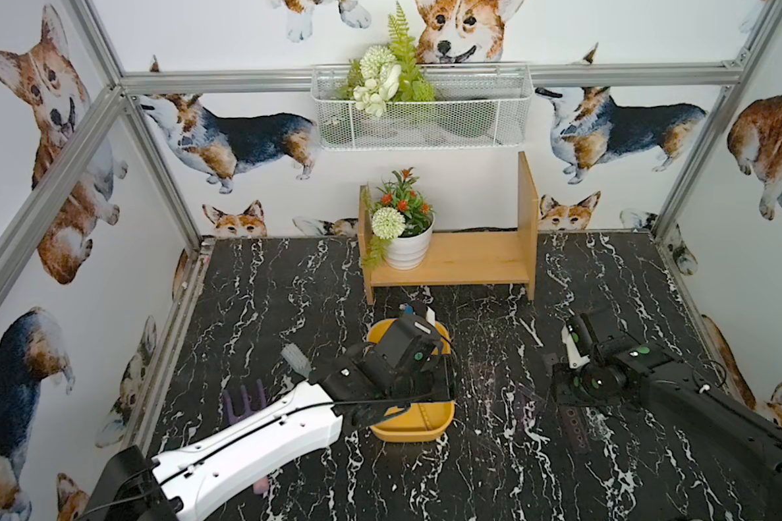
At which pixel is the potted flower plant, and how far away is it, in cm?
(401, 220), 94.9 cm
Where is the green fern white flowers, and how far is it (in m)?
(380, 76), 0.807 m
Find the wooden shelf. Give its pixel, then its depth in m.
(453, 259), 1.091 m
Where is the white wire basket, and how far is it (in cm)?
(360, 106), 84.4 cm
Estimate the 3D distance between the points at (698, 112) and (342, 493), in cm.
103.9
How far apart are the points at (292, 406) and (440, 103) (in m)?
0.588
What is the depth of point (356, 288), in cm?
112.4
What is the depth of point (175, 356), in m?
1.046
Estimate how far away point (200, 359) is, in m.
1.020
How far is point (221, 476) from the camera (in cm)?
44.6
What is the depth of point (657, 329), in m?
1.064
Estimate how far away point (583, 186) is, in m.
1.175
